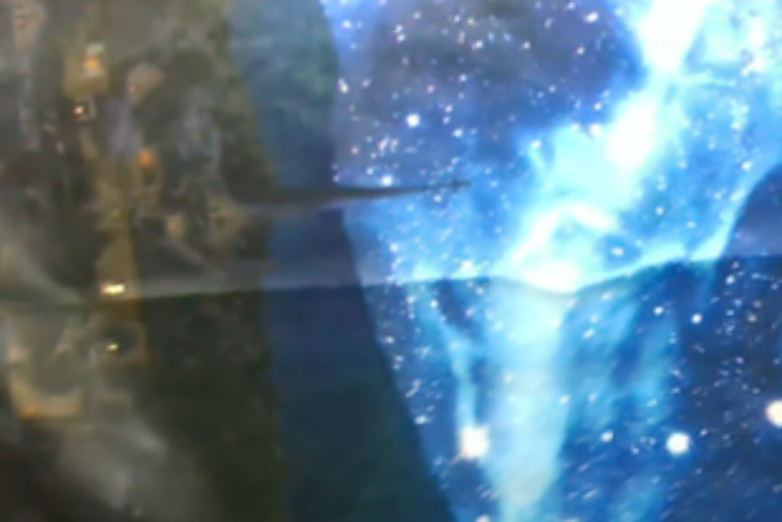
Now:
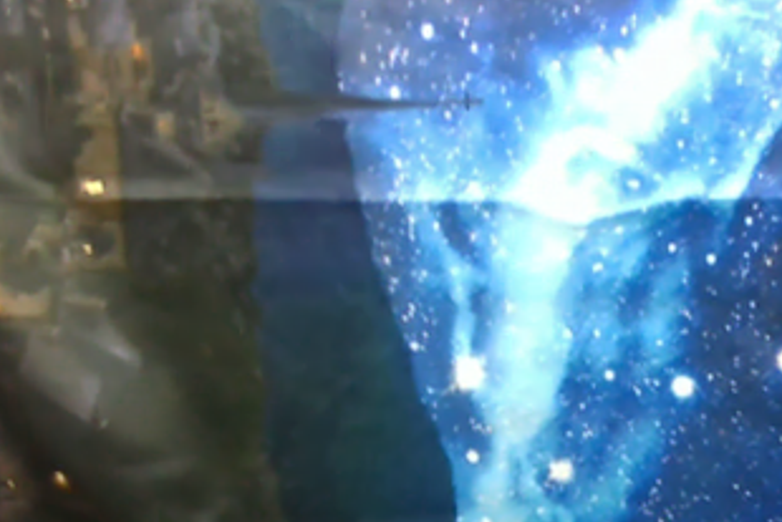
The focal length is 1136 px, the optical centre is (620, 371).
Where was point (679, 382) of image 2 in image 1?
[674, 438]
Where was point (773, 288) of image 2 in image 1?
[758, 343]
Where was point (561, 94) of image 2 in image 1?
[543, 171]
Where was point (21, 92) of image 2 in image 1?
[42, 204]
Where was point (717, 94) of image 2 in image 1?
[691, 160]
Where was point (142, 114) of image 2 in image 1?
[154, 218]
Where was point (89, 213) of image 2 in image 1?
[112, 313]
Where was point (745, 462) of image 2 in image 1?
[743, 513]
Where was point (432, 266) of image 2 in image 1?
[433, 342]
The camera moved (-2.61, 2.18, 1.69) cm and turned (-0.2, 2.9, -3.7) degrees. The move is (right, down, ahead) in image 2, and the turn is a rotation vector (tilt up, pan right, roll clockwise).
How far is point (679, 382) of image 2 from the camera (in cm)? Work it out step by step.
In image 1: (674, 438)
Lens distortion: small
With the camera's turn undone = (674, 438) rotated by (0.2, -2.9, 3.7) degrees = (612, 435)
Disparity in x = 612 - 679 = -67 px
Pixels from centre = 612 - 620 = -8 px
Depth = (focal length * move right - pixels from centre * move ahead) / disparity = (1136 * (-2.61) - (-8) * 1.69) / (-67) = (-2964.96 - (-13.52)) / (-67) = -2951.44 / (-67) = 44.1 cm
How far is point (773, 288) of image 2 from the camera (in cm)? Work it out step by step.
In image 1: (758, 343)
Lens distortion: small
With the camera's turn undone = (758, 343) rotated by (0.2, -2.9, 3.7) degrees = (702, 346)
Disparity in x = 702 - 773 = -71 px
Pixels from centre = 702 - 620 = 82 px
Depth = (focal length * move right - pixels from centre * move ahead) / disparity = (1136 * (-2.61) - 82 * 1.69) / (-71) = (-2964.96 - 138.58) / (-71) = -3103.54 / (-71) = 43.7 cm
